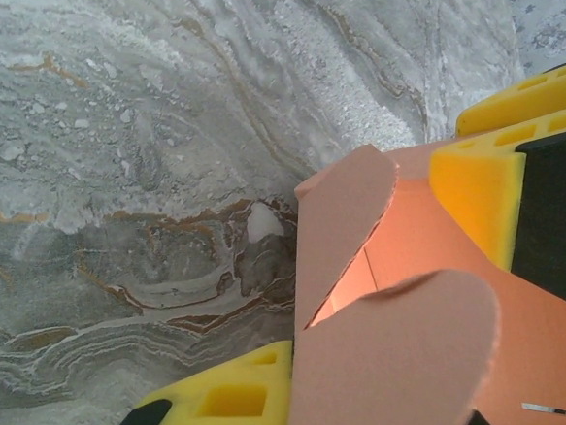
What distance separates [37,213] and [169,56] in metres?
0.080

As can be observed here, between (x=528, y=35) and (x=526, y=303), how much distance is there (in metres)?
0.675

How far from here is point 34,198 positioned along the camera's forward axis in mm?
118

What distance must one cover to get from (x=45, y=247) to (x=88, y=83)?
58mm

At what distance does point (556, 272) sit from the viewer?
9.1 cm

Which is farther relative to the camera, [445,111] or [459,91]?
[459,91]

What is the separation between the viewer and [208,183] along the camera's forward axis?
0.161m

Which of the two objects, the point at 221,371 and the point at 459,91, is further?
the point at 459,91

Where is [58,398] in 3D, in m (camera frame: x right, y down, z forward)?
(-0.067, 0.055, 0.114)

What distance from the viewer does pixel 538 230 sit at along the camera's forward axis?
9.0cm

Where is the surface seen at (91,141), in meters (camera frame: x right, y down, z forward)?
(-0.065, -0.024, 0.132)

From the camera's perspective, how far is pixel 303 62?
0.703ft

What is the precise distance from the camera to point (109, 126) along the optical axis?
0.137 meters

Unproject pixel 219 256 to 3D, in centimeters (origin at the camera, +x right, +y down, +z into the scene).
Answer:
(-2.6, 1.8, 15.9)

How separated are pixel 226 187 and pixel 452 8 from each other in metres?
0.371

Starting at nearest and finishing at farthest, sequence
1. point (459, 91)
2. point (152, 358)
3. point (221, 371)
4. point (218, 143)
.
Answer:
1. point (221, 371)
2. point (152, 358)
3. point (218, 143)
4. point (459, 91)

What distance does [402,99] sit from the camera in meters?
0.289

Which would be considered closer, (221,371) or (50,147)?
(221,371)

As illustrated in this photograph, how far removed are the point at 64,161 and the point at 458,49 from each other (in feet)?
1.303

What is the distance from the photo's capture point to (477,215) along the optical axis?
0.340 feet

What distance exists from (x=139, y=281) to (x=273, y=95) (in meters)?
0.112

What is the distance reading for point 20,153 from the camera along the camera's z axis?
11.7 cm

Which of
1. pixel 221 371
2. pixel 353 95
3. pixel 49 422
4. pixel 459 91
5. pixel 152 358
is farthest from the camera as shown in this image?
pixel 459 91
